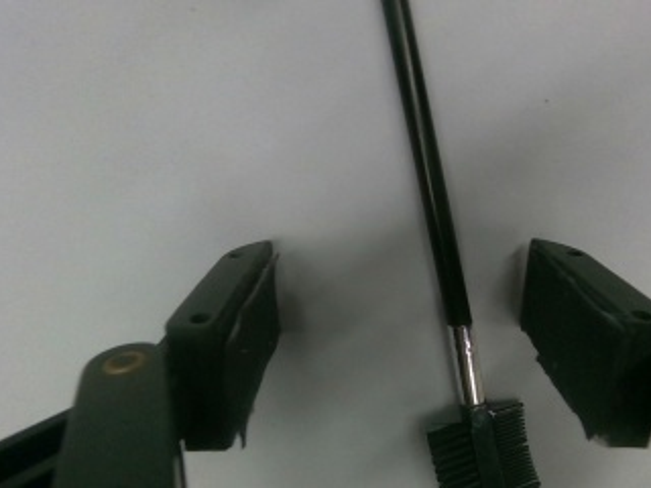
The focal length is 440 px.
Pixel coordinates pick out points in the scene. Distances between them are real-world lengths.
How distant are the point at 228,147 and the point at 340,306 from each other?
45 mm

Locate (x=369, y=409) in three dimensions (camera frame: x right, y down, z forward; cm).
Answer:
(1.1, 4.2, 11.0)

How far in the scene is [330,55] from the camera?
9.9 centimetres

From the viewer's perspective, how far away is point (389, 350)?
0.352ft

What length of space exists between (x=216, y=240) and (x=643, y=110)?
0.104m

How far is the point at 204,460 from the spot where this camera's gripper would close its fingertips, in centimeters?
6.8

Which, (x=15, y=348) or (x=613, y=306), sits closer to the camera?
(x=613, y=306)

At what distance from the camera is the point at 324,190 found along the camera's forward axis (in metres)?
0.103

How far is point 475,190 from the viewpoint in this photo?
0.101 meters

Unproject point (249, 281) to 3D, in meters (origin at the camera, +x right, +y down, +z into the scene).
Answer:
(-0.013, 0.007, 0.078)

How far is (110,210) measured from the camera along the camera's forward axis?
10.7 centimetres

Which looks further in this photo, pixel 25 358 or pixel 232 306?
pixel 25 358

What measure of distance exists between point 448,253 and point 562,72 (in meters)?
0.048

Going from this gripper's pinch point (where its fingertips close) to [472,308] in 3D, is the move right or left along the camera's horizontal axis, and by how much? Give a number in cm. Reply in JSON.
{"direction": "right", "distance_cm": 1.8}

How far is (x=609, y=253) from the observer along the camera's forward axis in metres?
0.100

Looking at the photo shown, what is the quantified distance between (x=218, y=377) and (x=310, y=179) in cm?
5.3

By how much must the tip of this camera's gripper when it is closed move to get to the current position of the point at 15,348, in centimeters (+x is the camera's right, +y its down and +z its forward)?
(-9.4, 1.8, 0.1)

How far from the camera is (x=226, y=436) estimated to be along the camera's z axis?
0.219 feet

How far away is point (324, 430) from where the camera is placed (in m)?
0.111

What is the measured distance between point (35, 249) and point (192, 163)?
4.3cm

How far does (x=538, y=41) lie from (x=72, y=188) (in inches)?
4.39

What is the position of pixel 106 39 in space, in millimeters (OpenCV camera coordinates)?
(-48, -45, 101)

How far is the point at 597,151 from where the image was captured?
0.097 meters

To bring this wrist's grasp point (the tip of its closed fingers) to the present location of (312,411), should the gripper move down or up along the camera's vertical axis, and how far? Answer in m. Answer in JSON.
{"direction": "down", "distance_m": 0.035}
